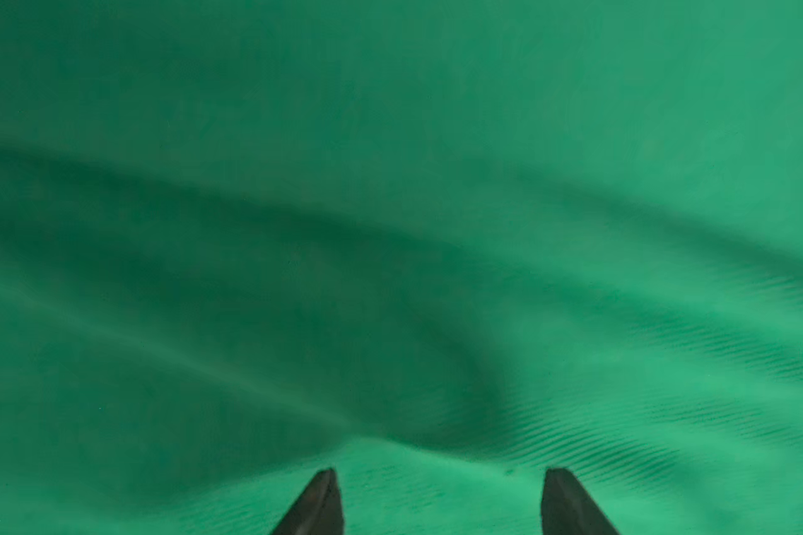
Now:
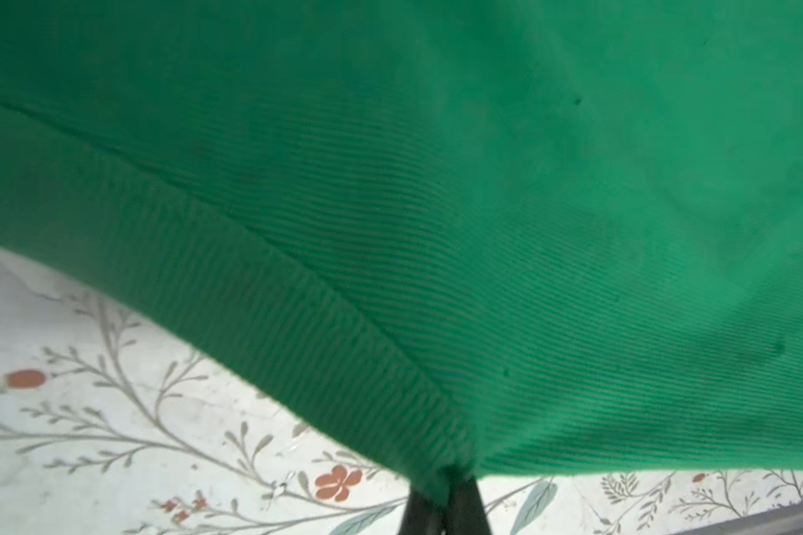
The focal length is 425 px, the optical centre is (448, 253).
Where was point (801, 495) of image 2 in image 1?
out of view
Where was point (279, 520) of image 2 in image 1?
out of view
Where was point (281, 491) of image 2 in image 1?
out of view
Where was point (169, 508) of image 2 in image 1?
out of view
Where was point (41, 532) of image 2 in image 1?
out of view
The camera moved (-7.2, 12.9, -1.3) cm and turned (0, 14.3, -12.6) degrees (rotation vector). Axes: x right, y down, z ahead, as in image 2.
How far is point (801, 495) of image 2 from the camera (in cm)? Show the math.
Match in image 1: out of view, so can't triangulate
Depth by eye ≈ 27.4 cm
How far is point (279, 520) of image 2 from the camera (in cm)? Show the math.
Match in image 1: out of view, so can't triangulate
Depth by eye ≈ 15.4 cm
